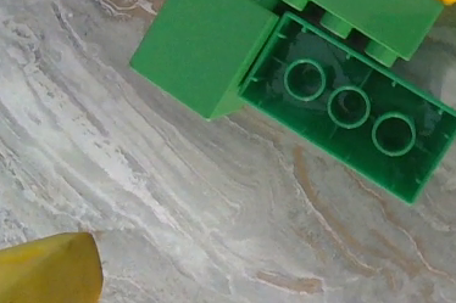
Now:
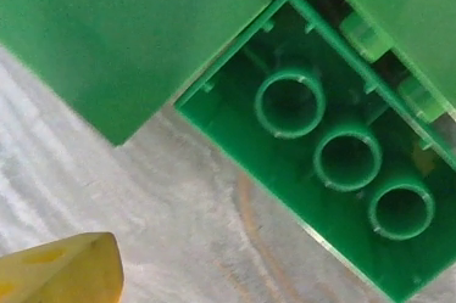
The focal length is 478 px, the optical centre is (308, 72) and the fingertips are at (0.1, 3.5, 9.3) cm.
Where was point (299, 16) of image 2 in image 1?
[296, 24]
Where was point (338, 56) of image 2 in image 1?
[324, 41]
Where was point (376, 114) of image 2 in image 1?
[364, 78]
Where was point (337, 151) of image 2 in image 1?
[344, 107]
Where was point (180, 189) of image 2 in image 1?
[259, 176]
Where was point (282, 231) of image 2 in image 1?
[334, 193]
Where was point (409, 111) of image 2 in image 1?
[376, 63]
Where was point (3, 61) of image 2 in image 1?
[139, 111]
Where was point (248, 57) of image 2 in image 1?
[279, 64]
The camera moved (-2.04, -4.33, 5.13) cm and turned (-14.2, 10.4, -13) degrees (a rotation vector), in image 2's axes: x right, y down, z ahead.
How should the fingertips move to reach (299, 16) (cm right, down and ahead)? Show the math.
Match in image 1: (296, 24)
Lens distortion: small
Corrected for the turn = (296, 24) rotated by (14.2, -10.4, 13) degrees = (231, -115)
Parallax in y = -115 - 16 = -131 px
Pixels from centre = -115 - 72 = -187 px
Depth = (focal length * move down - pixels from centre * move ahead) / parallax = (478 * (-4.33) - (-187) * 5.13) / (-131) = (-2069.74 - (-959.31)) / (-131) = -1110.43 / (-131) = 8.5 cm
Right of the camera = (x - centre x) * depth / focal length = (299 - 308) * 8.5 / 478 = -0.2 cm
Down from the camera = (y - centre y) * depth / focal length = (16 - 72) * 8.5 / 478 = -1.0 cm
Offset = (right, down, depth) - fingertips = (-0.2, -1.0, 8.5) - (0.1, 3.5, 9.3) = (-0.3, -4.5, -0.8) cm
Between the fingers? no
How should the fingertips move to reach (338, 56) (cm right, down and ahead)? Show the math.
Match in image 1: (324, 41)
Lens distortion: small
Corrected for the turn = (324, 41) rotated by (14.2, -10.4, 13) degrees = (257, -88)
Parallax in y = -88 - 56 = -144 px
Pixels from centre = -88 - 72 = -160 px
Depth = (focal length * move down - pixels from centre * move ahead) / parallax = (478 * (-4.33) - (-160) * 5.13) / (-144) = (-2069.74 - (-820.8)) / (-144) = -1248.94 / (-144) = 8.7 cm
Right of the camera = (x - centre x) * depth / focal length = (338 - 308) * 8.7 / 478 = 0.5 cm
Down from the camera = (y - centre y) * depth / focal length = (56 - 72) * 8.7 / 478 = -0.3 cm
Offset = (right, down, depth) - fingertips = (0.5, -0.3, 8.7) - (0.1, 3.5, 9.3) = (0.4, -3.8, -0.6) cm
Between the fingers? no
